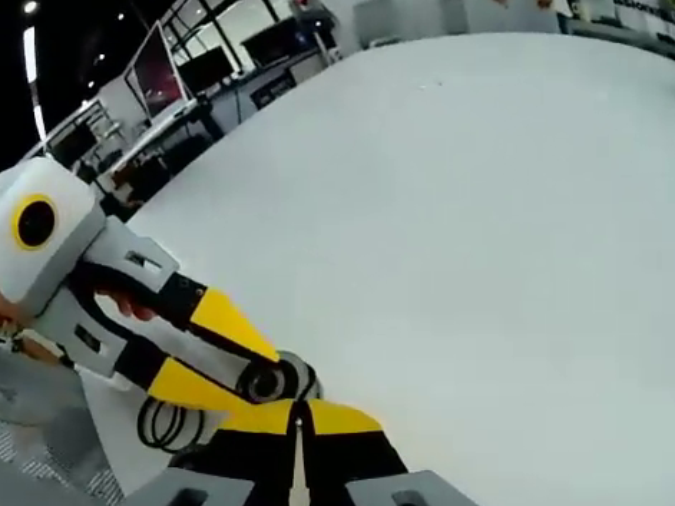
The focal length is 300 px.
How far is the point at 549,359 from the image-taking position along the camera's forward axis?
11.1 centimetres

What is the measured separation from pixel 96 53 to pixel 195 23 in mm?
1709

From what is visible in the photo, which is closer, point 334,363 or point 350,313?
point 334,363

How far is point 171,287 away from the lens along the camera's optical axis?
0.135m

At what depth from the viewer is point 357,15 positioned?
5.998 ft

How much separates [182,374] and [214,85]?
2.941 metres

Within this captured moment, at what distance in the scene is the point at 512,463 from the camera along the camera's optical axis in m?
0.086

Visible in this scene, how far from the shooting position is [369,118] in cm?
38.6

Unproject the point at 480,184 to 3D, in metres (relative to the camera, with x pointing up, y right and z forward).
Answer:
(0.052, 0.112, 0.212)

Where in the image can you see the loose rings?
(171, 425)

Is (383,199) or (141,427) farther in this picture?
(383,199)

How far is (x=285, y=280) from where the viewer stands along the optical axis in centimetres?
21.2

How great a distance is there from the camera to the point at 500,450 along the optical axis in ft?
0.305

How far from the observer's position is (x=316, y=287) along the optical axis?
0.645 feet

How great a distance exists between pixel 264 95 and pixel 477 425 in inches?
89.96

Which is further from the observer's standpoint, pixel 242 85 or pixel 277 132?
pixel 242 85

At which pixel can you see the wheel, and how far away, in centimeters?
(270, 377), 13.4 centimeters

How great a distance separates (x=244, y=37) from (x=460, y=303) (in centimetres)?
428.3

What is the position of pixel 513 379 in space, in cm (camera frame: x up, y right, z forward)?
(-5.6, 8.2, 11.3)
